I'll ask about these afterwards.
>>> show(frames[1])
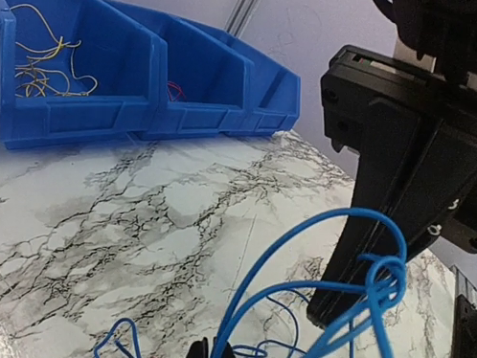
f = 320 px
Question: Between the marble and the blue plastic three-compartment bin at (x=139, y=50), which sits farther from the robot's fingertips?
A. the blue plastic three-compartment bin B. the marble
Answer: A.

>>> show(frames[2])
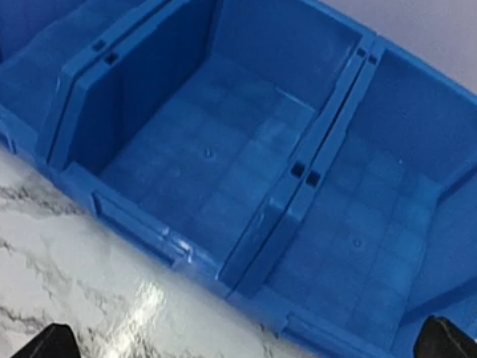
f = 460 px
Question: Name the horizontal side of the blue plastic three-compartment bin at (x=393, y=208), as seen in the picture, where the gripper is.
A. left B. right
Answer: A.

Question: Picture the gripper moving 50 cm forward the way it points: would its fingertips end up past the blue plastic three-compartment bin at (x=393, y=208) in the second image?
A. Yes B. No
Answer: A.

